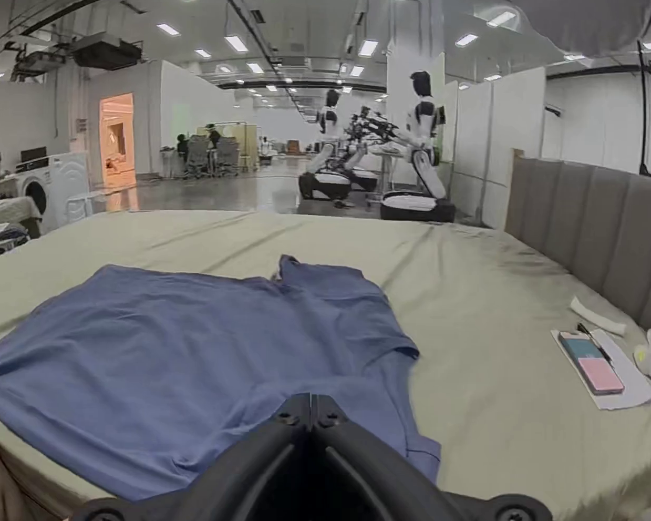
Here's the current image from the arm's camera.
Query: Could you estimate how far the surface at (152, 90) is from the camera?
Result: 5806 mm
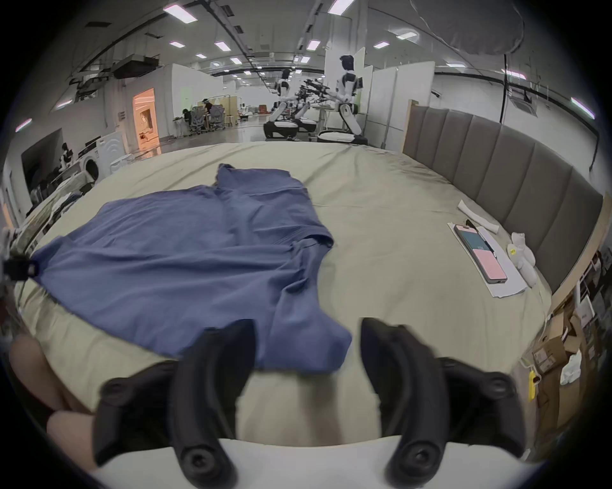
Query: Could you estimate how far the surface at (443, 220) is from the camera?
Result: 354 mm
